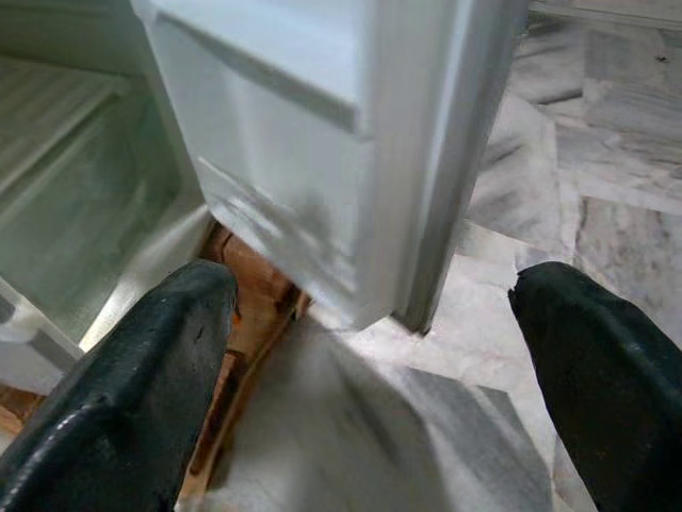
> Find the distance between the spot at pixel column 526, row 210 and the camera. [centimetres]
109.0 centimetres
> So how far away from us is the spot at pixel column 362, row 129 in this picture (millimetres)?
318 millimetres
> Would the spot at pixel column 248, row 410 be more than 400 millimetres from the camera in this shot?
yep
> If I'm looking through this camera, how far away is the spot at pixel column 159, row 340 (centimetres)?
6.5 centimetres
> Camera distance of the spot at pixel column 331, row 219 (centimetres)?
42.1 centimetres
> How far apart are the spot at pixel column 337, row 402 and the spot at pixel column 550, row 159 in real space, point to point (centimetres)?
91.8 centimetres
